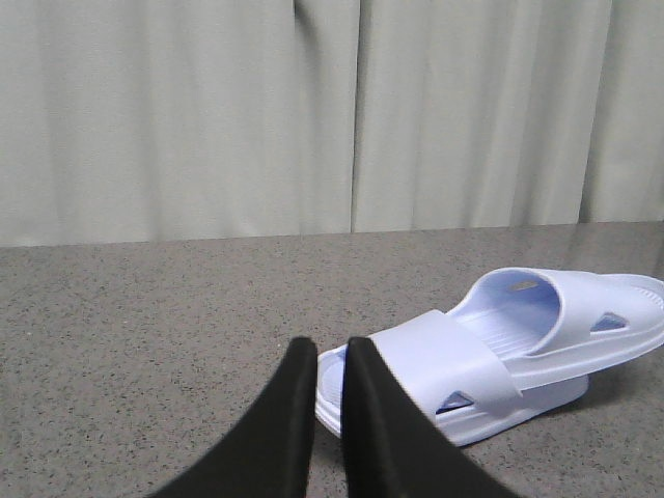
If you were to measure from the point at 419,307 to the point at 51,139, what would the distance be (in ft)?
1.385

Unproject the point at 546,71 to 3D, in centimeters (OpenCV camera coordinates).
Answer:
(30.2, -22.2, 72.9)

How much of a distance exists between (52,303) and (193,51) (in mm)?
299

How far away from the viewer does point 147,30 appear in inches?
21.58

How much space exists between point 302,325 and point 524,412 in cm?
19.8

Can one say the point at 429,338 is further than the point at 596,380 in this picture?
No

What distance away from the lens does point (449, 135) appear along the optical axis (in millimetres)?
711

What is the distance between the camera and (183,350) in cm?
41.5

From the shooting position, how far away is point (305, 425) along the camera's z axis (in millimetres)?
78

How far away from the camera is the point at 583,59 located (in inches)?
28.04

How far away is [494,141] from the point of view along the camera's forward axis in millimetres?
719

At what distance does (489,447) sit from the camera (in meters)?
0.342

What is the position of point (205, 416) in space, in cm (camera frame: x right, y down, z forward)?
(-8.5, 12.7, 34.6)

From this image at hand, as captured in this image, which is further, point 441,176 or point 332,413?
point 441,176

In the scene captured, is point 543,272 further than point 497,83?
No

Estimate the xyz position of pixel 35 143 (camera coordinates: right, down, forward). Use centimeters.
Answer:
(-31.0, -8.8, 53.9)

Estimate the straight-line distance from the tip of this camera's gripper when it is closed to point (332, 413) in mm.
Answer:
201

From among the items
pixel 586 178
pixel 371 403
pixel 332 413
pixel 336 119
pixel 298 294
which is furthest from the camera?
pixel 586 178

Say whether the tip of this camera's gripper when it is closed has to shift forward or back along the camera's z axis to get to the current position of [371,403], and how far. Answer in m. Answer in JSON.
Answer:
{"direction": "back", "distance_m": 0.032}

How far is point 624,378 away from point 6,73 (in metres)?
0.635

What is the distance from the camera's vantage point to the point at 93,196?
57.9cm

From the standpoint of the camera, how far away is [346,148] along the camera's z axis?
65.2 cm

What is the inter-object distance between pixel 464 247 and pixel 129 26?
0.479 metres

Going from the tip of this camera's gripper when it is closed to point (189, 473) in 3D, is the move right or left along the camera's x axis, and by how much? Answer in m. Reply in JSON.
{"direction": "left", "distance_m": 0.017}

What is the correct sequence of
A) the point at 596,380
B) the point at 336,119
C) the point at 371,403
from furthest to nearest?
1. the point at 336,119
2. the point at 596,380
3. the point at 371,403

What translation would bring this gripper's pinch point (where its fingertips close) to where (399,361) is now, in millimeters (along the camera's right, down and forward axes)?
(44, 54, 219)

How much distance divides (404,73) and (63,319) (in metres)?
0.460
